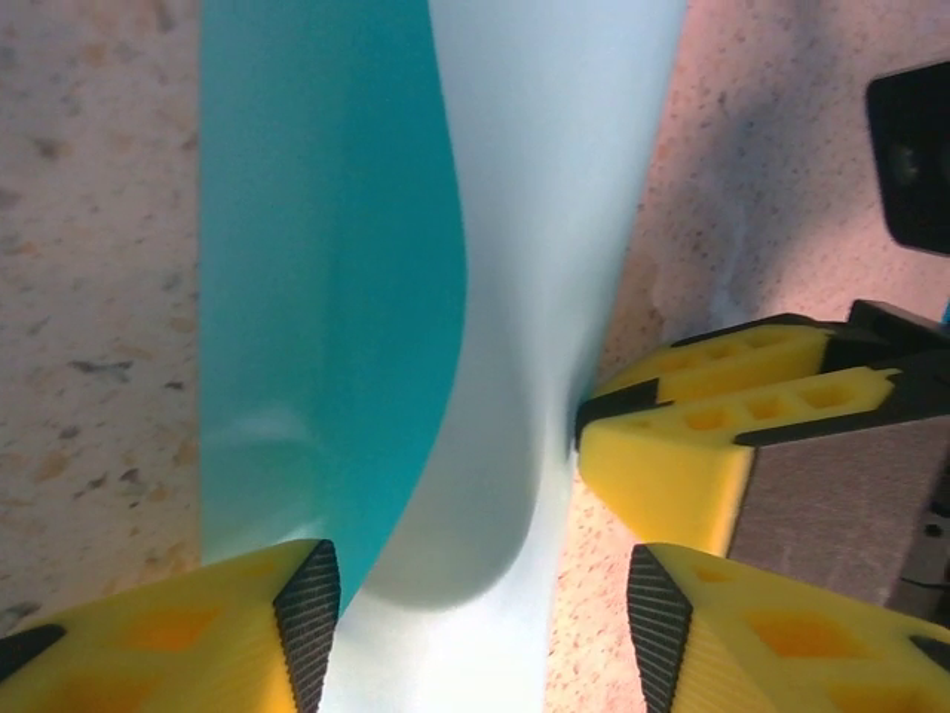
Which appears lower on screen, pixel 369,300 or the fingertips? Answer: The fingertips.
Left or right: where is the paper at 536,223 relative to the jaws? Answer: Right.
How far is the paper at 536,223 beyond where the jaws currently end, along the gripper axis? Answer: 0.050 metres.
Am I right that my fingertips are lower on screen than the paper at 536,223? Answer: Yes.
